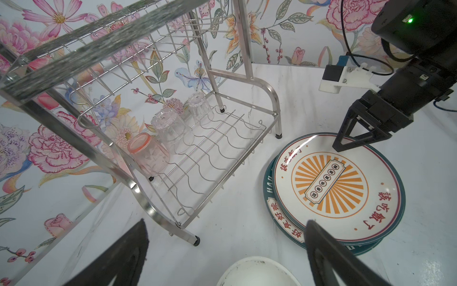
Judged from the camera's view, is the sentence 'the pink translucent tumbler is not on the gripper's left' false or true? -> False
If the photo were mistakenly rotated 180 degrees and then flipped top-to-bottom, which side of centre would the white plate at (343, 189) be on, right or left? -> Left
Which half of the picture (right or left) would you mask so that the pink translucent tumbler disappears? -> Left
